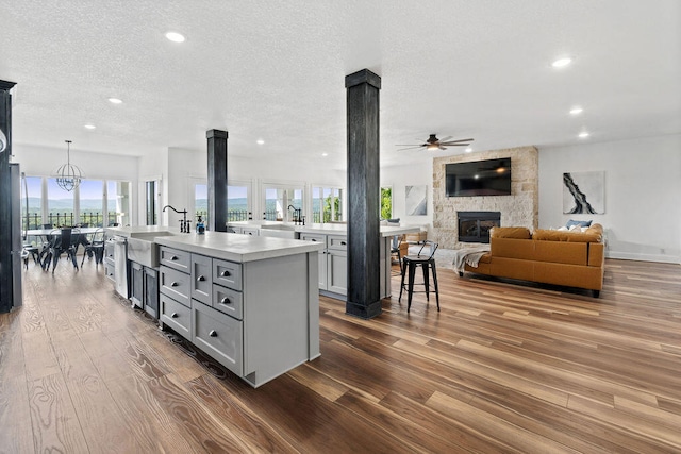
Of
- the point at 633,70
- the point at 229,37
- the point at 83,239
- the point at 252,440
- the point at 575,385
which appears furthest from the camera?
the point at 83,239

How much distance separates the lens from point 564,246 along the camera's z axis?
171 inches

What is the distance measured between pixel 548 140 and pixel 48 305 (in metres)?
9.04

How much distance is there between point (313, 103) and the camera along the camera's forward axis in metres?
4.48

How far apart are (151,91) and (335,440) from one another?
4231mm

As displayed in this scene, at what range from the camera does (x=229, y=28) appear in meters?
2.55

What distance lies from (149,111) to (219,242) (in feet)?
11.0

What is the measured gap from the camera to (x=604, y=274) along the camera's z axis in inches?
217

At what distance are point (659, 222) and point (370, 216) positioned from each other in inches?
286

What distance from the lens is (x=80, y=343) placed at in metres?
2.72

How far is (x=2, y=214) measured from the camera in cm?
357

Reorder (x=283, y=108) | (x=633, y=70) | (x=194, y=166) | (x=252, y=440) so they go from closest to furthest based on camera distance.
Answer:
1. (x=252, y=440)
2. (x=633, y=70)
3. (x=283, y=108)
4. (x=194, y=166)

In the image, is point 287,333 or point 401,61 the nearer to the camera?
point 287,333

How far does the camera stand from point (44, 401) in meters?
1.92

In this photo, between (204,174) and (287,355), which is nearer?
(287,355)

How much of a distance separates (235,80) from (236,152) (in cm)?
486

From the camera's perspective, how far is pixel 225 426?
1708 millimetres

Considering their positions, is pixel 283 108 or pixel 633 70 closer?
pixel 633 70

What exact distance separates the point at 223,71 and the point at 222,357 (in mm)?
2810

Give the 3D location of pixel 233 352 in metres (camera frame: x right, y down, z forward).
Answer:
(-0.69, 0.81, 2.10)

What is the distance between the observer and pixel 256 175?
30.5 feet

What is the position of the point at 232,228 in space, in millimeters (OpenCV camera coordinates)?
(-1957, 19, 5879)

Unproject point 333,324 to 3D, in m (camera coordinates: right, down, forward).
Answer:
(-0.07, 0.96, 3.19)
